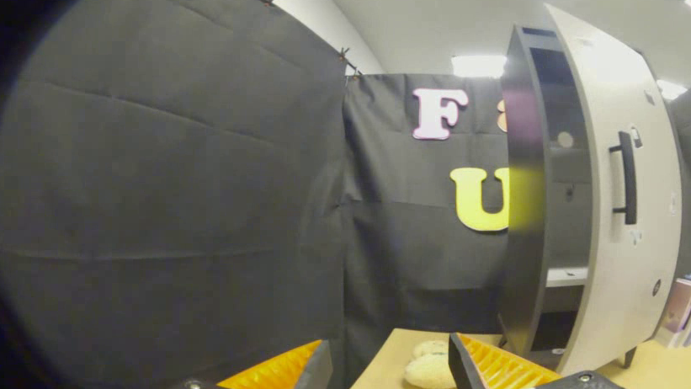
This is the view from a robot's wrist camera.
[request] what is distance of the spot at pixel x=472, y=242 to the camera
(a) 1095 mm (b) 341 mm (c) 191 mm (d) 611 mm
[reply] a
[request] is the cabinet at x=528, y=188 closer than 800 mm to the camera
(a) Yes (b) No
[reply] a
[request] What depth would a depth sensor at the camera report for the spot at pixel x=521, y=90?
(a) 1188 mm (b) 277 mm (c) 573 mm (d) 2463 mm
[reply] c
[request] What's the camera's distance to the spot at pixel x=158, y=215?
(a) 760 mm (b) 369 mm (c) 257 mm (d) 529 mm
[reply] d
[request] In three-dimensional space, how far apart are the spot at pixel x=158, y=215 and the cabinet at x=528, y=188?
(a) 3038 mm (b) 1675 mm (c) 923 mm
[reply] c
